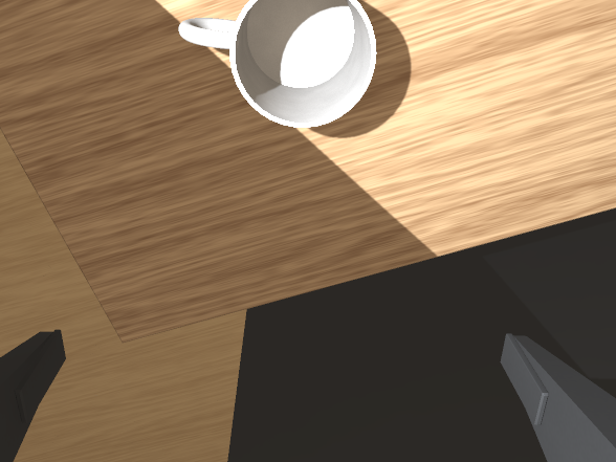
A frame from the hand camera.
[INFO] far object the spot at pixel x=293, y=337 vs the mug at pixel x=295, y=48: the spot at pixel x=293, y=337
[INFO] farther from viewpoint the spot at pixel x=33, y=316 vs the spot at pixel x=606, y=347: the spot at pixel x=33, y=316
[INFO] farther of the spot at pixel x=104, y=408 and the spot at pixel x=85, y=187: the spot at pixel x=104, y=408
